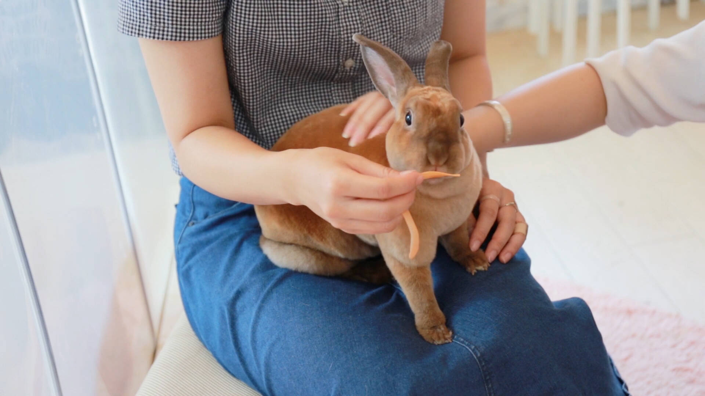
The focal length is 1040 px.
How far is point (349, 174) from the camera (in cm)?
101.4
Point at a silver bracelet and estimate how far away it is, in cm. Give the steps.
Location: (504, 117)
Endpoints: (492, 100), (511, 139)
Apparent size = sqrt((511 - 492)^2 + (139 - 100)^2) = 43 px
Real size ≈ 5.6 cm
Distance = focal length * real size / apparent size = 1040 * 5.6 / 43 = 135.4 cm
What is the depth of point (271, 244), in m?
1.237
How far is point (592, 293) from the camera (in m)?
1.719
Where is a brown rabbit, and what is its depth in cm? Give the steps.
Location: (396, 151)
Endpoints: (369, 275), (434, 43)
Apparent size = sqrt((434 - 369)^2 + (275 - 43)^2) = 241 px
Real size ≈ 26.6 cm
Distance = focal length * real size / apparent size = 1040 * 26.6 / 241 = 114.8 cm
